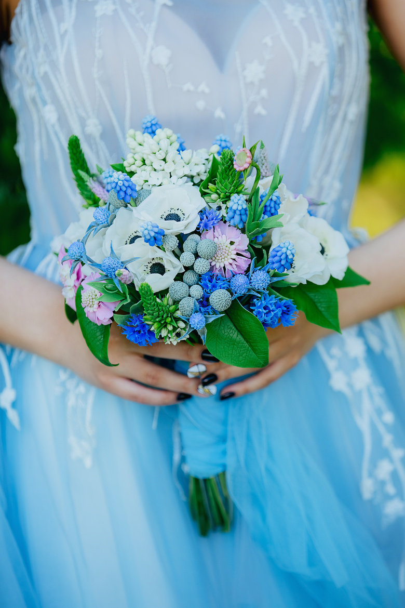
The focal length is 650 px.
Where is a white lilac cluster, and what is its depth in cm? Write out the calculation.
Position in the image: (164, 160)
Endpoints: (127, 155), (207, 166)
Size in the image = √((207 - 127)² + (166 - 155)²) = 81 px
True size ≈ 8.2 cm
Depth = focal length · true size / size in the image = 650 · 8.2 / 81 = 65.8 cm
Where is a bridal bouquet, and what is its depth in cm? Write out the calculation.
Position in the image: (197, 262)
Endpoints: (127, 134), (228, 526)
Size in the image = √((228 - 127)² + (526 - 134)²) = 405 px
True size ≈ 40.3 cm
Depth = focal length · true size / size in the image = 650 · 40.3 / 405 = 64.7 cm
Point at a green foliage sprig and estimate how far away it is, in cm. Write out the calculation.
Position in the image: (80, 170)
Endpoints: (70, 135), (91, 206)
Size in the image = √((91 - 70)² + (206 - 135)²) = 74 px
True size ≈ 7.6 cm
Depth = focal length · true size / size in the image = 650 · 7.6 / 74 = 66.8 cm
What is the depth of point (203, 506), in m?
0.81
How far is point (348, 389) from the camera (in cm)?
87.3
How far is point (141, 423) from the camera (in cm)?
81.3
